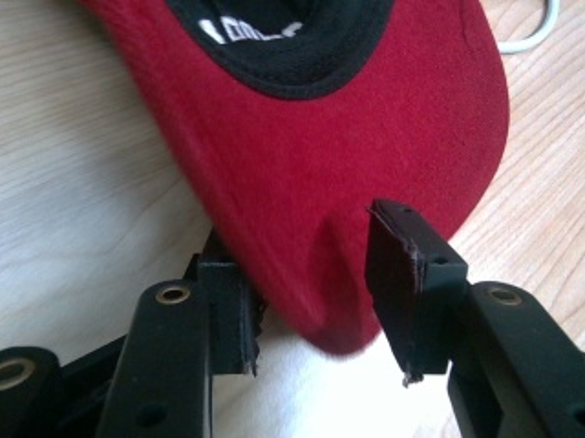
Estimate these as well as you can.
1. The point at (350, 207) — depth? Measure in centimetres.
Approximately 13.7 centimetres.
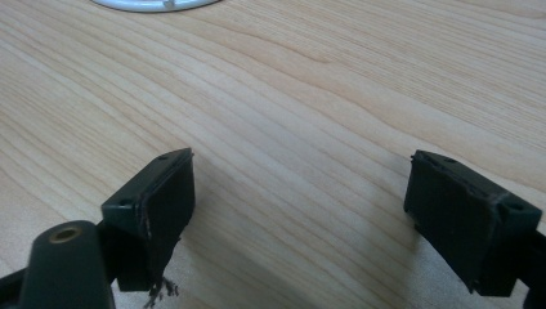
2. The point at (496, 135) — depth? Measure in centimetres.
Approximately 11.6 centimetres.
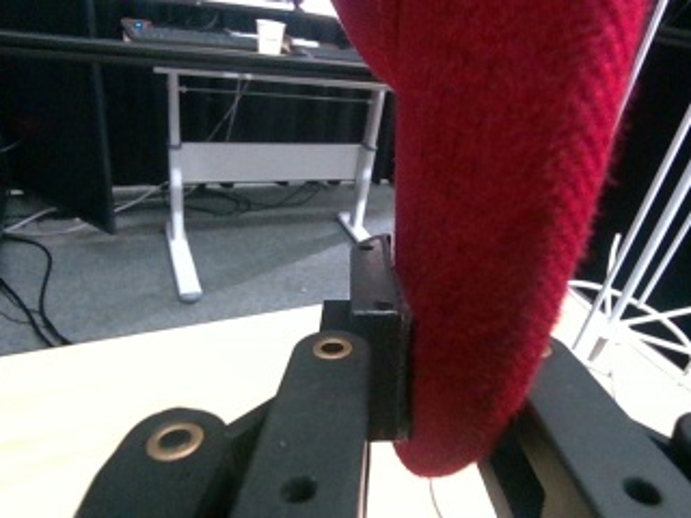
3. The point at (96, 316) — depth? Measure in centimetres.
Approximately 137.6 centimetres.
